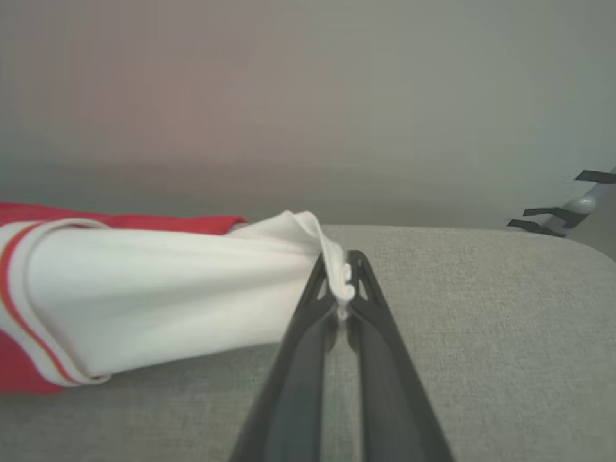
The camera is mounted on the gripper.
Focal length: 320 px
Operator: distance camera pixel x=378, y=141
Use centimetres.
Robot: 38.0
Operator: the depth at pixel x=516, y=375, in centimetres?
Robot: 20.6
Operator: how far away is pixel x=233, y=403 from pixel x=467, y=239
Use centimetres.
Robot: 23.6
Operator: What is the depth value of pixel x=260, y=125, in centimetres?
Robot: 36.9
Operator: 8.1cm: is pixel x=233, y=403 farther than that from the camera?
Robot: yes
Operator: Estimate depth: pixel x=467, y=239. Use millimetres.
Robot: 285
